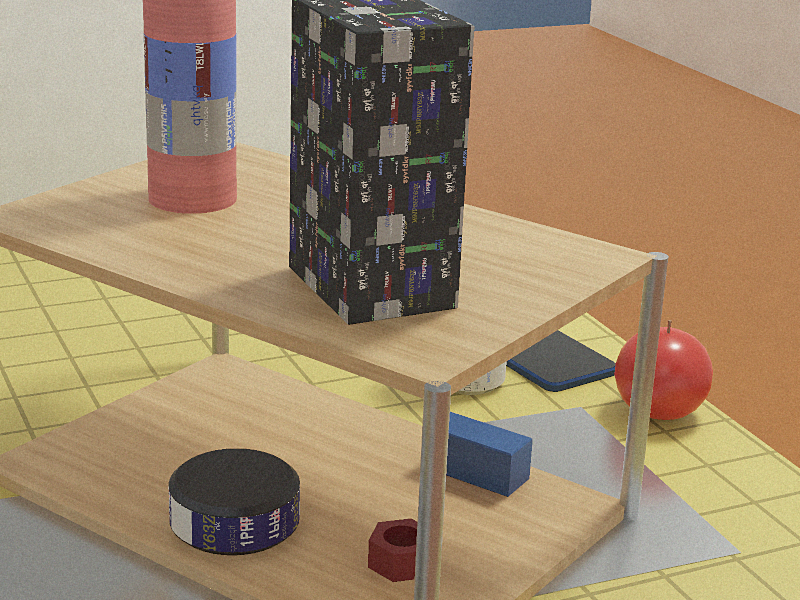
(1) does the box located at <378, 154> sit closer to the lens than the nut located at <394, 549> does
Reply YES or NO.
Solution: YES
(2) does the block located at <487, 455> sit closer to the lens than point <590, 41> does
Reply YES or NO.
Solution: YES
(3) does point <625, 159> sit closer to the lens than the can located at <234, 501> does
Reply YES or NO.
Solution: NO
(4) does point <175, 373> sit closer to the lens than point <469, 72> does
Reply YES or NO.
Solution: NO
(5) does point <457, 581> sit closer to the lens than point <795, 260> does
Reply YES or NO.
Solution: YES
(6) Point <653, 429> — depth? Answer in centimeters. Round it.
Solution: 115
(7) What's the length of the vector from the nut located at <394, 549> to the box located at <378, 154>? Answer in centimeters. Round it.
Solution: 26
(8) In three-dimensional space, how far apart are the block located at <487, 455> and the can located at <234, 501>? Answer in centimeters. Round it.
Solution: 19
